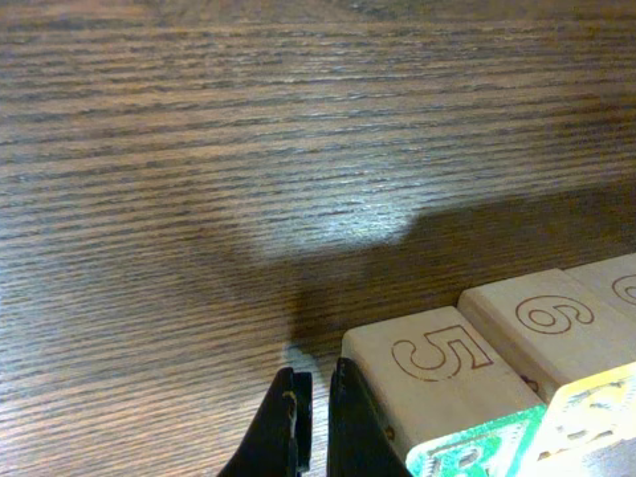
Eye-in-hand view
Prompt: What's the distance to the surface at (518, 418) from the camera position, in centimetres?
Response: 8.0 cm

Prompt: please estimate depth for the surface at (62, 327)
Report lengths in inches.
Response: 3.1 in

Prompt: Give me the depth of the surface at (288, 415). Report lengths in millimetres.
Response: 72 mm

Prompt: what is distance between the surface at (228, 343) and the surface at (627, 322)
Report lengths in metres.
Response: 0.086 m

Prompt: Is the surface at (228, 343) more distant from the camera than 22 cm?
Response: no

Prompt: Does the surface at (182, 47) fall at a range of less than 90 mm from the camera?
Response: yes

